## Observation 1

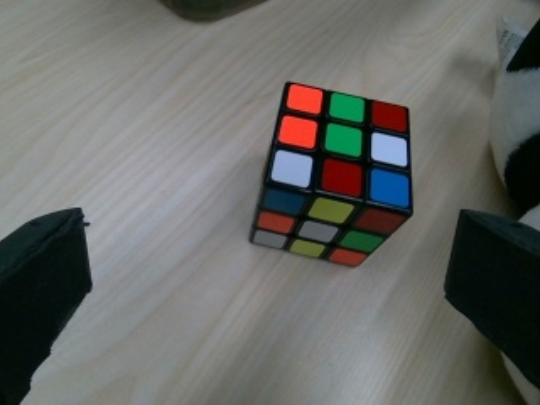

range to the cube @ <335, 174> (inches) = 5.7
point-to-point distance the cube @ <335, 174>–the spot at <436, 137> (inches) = 5.1
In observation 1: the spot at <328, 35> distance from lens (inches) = 10.9
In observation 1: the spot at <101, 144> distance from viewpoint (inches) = 7.9
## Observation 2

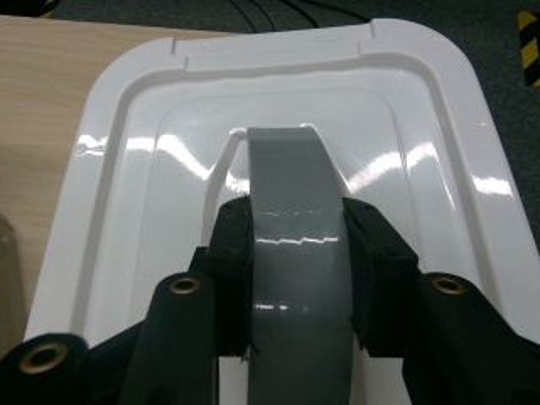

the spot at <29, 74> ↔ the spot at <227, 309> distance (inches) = 15.7
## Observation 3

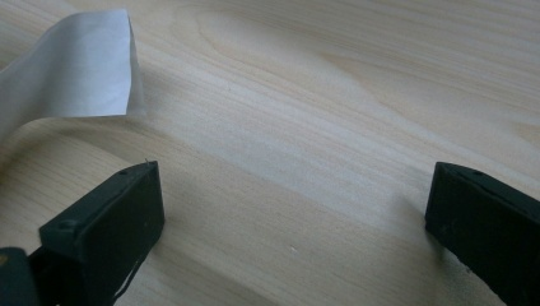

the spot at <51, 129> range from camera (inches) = 4.6
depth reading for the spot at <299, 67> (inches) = 5.2
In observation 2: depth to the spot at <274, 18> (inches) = 52.3
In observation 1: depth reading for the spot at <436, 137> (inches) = 9.5
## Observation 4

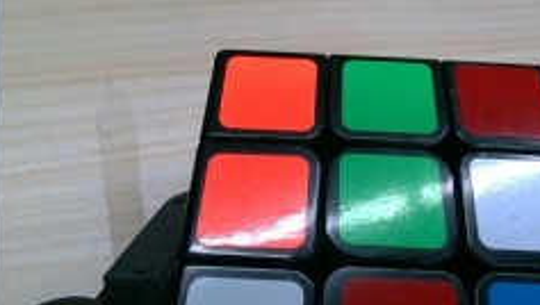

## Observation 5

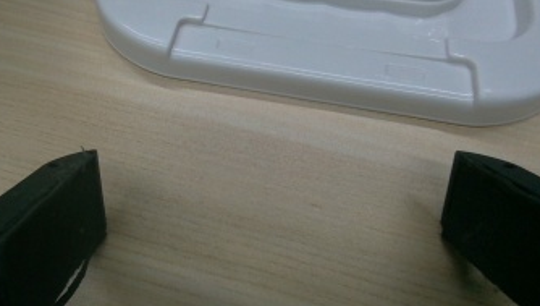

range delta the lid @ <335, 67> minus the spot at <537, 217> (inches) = 1.8
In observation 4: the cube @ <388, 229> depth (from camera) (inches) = 2.5
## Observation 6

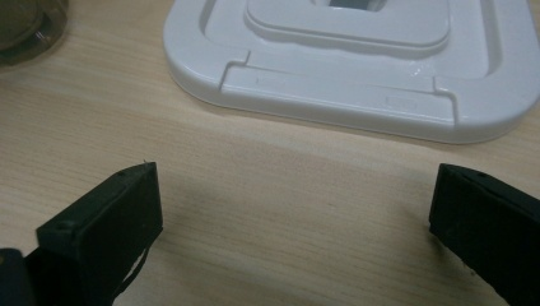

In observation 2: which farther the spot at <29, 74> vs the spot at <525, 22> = spot at <525, 22>
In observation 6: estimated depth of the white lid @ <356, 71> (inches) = 5.1
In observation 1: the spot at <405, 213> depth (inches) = 5.6
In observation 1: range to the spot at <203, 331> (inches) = 6.3
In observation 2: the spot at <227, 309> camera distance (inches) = 3.0
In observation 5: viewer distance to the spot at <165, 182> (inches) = 4.1
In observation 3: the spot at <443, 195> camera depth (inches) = 3.1
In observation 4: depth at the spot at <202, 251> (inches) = 2.5
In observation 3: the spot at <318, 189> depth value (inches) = 4.1
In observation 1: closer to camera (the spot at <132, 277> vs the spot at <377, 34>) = spot at <132, 277>
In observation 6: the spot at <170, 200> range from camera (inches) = 4.2
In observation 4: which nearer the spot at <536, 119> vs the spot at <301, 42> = spot at <536, 119>
